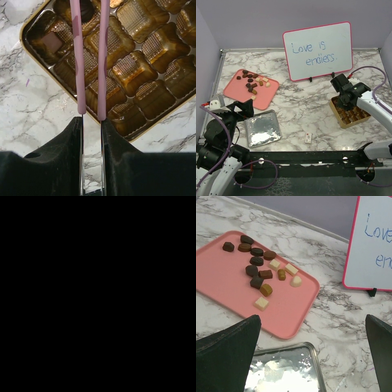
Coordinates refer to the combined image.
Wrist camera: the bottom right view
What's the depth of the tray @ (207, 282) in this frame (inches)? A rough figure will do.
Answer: approximately 16 in
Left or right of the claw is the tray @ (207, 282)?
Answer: left
